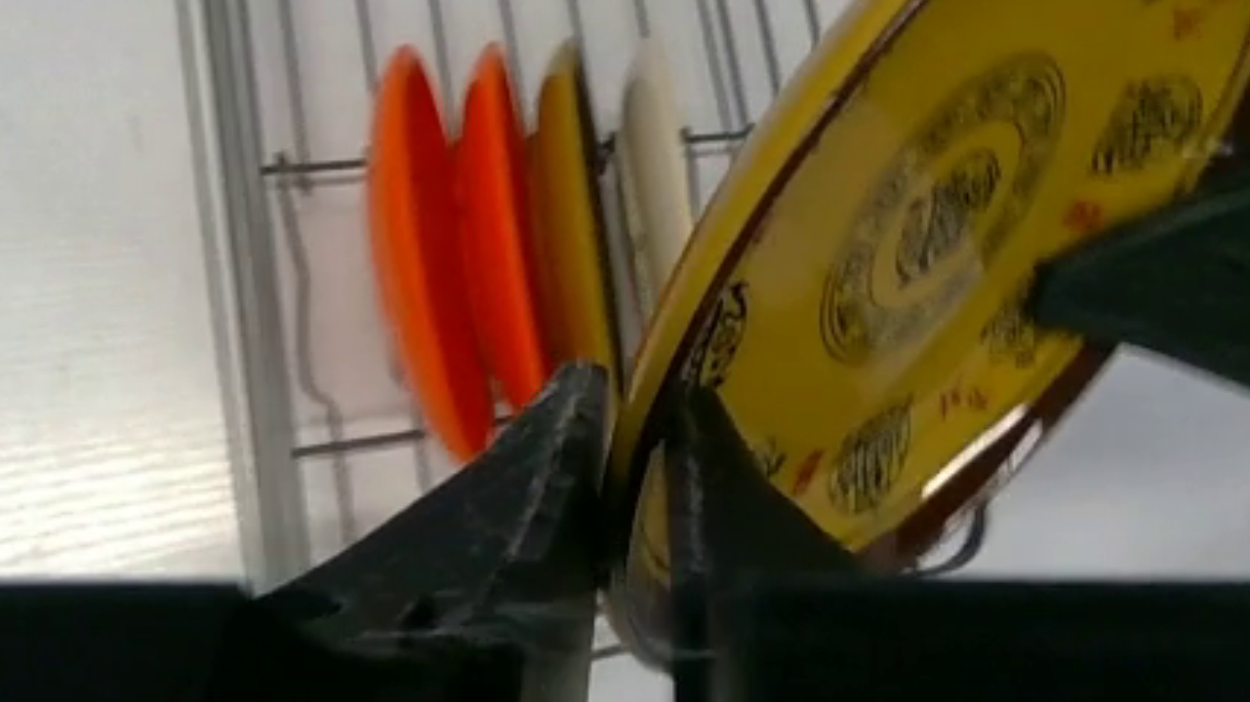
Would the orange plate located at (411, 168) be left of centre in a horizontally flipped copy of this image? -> no
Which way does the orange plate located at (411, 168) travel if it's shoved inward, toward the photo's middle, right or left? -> right
